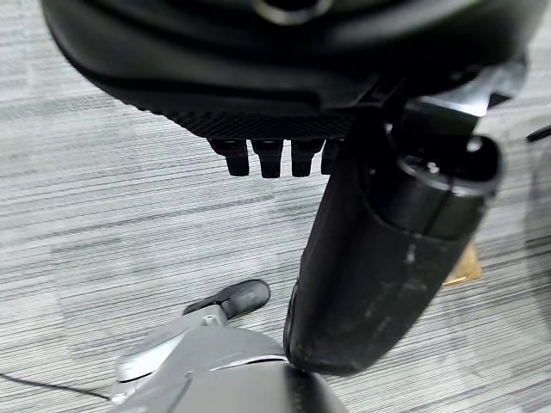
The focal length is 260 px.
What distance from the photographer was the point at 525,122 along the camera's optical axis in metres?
0.74

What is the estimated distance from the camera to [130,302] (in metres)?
0.57

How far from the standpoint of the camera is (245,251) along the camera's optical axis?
0.61 m

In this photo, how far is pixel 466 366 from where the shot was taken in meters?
0.65

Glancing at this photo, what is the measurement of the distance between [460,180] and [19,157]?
80.4 cm

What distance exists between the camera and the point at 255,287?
0.58 metres

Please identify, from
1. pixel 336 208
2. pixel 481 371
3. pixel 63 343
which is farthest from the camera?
pixel 481 371

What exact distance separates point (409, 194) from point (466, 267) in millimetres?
768

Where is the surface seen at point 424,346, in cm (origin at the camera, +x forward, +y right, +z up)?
(64.2, 33.2, -31.4)

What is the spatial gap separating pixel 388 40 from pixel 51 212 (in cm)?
73.5

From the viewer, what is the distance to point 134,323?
56.5 cm

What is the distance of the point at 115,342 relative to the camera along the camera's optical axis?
55.8 cm

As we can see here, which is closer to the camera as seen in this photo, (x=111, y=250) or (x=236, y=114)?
(x=236, y=114)

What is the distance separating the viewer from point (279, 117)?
0.07m

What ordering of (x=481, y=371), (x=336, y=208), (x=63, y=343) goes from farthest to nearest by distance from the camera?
(x=481, y=371) → (x=63, y=343) → (x=336, y=208)

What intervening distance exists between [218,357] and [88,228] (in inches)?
22.77

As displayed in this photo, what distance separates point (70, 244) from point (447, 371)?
914 mm

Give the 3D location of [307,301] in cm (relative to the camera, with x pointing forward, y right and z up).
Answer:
(7.3, 0.5, -2.4)

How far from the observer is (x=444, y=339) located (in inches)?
25.58

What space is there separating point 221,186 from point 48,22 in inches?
22.71

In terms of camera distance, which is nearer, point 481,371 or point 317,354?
point 317,354

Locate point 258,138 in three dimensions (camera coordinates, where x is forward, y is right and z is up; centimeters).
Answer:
(9.2, -1.0, 2.7)
